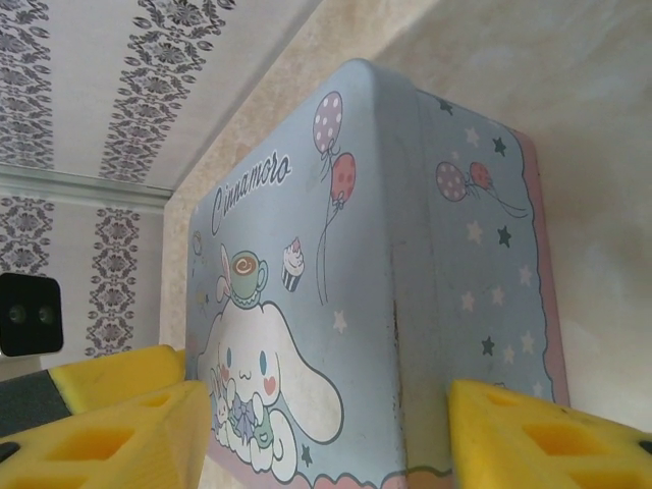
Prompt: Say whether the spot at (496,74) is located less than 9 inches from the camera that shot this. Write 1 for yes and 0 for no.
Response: 1

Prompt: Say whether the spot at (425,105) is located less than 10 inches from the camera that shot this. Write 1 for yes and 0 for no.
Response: 1

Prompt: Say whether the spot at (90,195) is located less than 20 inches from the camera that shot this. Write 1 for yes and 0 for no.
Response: 0

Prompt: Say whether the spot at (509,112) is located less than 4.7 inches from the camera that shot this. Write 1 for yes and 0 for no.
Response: 0

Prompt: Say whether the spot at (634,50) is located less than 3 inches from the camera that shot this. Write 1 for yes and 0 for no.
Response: 0

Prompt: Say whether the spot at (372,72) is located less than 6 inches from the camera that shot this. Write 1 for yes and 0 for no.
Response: 1

